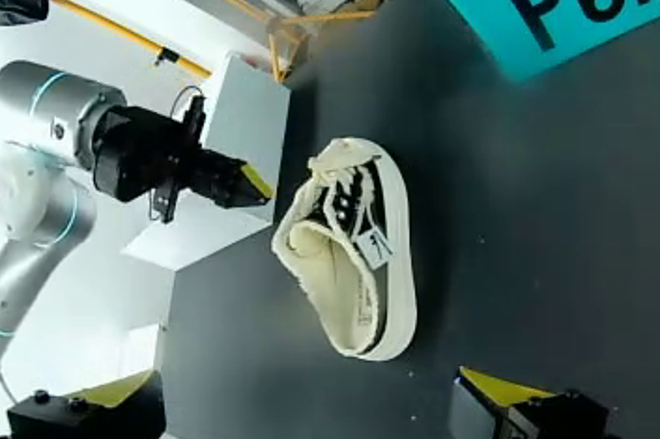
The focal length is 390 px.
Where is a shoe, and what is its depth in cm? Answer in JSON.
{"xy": [354, 243], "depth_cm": 34.4}
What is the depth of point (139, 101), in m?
1.878
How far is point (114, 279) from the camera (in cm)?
154.9
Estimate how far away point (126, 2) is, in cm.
181.7
